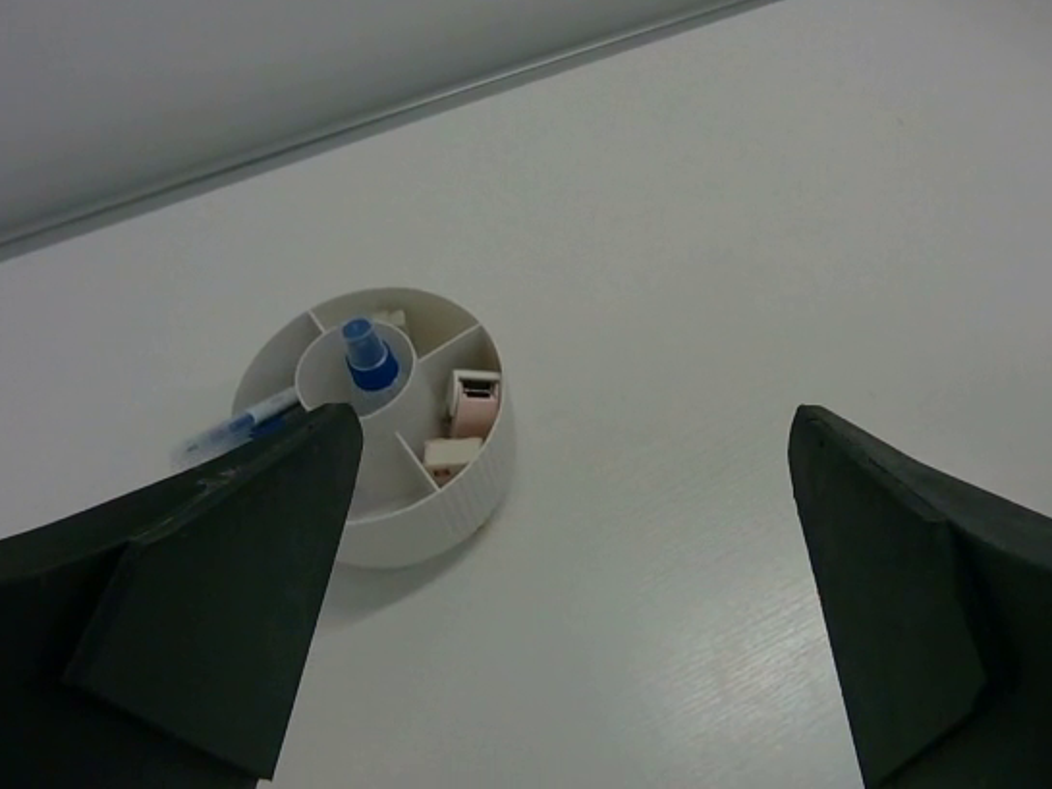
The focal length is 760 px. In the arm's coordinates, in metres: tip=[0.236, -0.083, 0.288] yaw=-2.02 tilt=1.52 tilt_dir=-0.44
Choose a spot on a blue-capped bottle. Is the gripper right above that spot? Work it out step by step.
Blue-capped bottle: at (373, 369)
Going straight down, the gripper lands at: (600, 707)
Gap right in the image ≈ -0.106 m
Gap up in the image ≈ 0.126 m
Image right, in the arm's axes = (cos(yaw), sin(yaw)) = (cos(-2.02), sin(-2.02)) = (-0.434, -0.901)
Image up, in the arm's axes = (-sin(yaw), cos(yaw)) = (0.901, -0.434)
Move = gap right × image right + gap up × image up = -0.106 × (-0.434, -0.901) + 0.126 × (0.901, -0.434) = (0.160, 0.041) m
Goal = tip + move = (0.236, -0.083) + (0.160, 0.041) = (0.396, -0.042) m
Distance to move = √(0.160² + 0.041²) = 0.165 m
Lined up (within 0.02 m)? 0.165 ≥ 0.02, so no
